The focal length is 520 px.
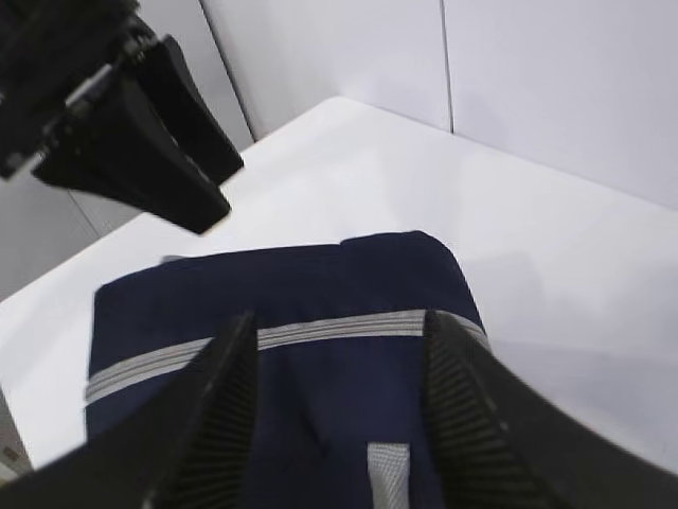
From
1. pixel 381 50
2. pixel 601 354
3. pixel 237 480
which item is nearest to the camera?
pixel 237 480

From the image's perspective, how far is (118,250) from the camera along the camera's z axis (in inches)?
27.88

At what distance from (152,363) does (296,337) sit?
0.074 m

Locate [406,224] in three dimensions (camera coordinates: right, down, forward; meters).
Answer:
(0.077, -0.013, 0.619)

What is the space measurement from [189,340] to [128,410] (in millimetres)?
42

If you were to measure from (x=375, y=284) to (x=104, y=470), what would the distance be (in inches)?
8.44

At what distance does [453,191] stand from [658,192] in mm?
214

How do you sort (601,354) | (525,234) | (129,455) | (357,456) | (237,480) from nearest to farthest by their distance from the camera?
(129,455)
(237,480)
(357,456)
(601,354)
(525,234)

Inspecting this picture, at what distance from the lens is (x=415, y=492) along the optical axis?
0.231m

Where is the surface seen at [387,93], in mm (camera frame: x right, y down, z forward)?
(70, -216, 798)

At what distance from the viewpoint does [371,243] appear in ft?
0.953

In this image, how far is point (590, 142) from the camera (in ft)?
1.832

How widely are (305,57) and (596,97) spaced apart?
537mm

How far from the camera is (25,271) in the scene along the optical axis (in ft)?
3.658

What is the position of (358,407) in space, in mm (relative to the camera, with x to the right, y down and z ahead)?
(8, 80, 242)

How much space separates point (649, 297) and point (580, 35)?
0.816ft

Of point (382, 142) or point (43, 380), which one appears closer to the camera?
point (43, 380)

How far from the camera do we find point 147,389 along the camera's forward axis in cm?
25.6

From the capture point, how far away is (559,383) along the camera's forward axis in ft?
1.410

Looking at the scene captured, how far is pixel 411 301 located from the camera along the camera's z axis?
267 mm

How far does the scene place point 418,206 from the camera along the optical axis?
637 millimetres

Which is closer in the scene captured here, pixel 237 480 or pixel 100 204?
pixel 237 480

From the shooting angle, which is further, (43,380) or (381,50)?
(381,50)
